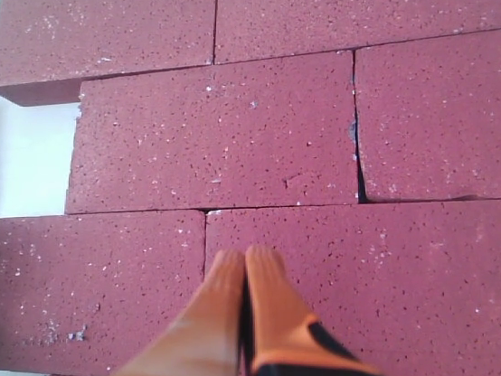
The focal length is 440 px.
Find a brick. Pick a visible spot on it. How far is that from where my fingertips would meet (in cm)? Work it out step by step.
Where the fingertips would meet: at (247, 281), depth ≈ 12.0 cm
Brick: at (450, 126), depth ≈ 30.2 cm
Forward = object depth - fingertip depth = 30.2 - 12.0 = 18.2 cm
Right of the fingertips ≈ 13.6 cm
Down from the fingertips ≈ -5.6 cm
Straight-line distance = √(forward² + right² + down²) = √(18.2² + 13.6² + (-5.6)²) = 23.4 cm
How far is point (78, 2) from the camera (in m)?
0.429
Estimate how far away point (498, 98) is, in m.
0.298
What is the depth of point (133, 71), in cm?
38.9
